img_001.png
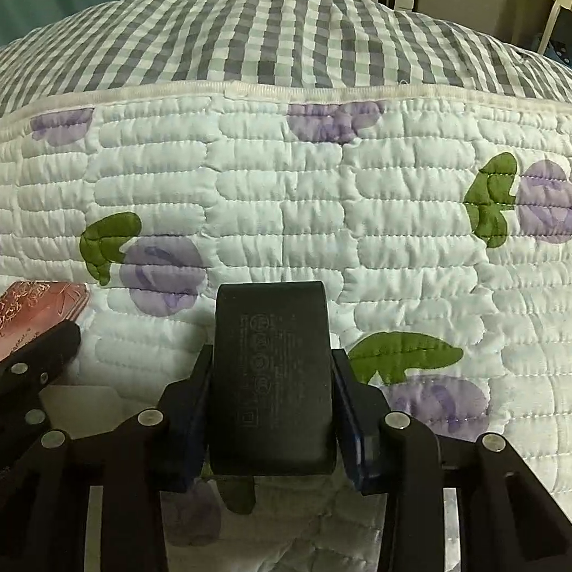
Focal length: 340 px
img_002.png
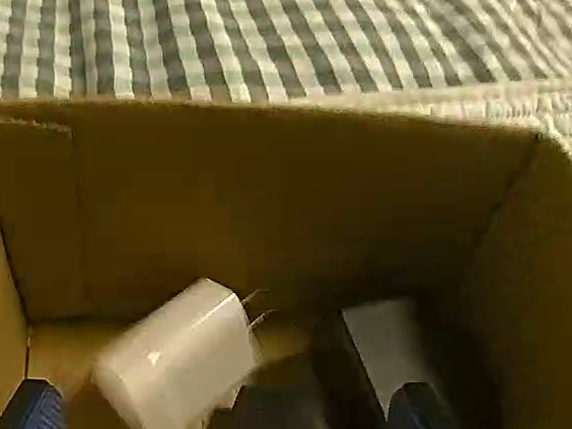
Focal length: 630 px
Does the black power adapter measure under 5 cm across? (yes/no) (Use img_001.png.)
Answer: yes
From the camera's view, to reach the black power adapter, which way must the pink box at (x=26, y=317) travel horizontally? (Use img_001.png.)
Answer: right
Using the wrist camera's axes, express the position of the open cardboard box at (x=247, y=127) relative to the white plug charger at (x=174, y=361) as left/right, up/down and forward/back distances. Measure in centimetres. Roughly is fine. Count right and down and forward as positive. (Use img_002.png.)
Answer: (2, -7, -3)
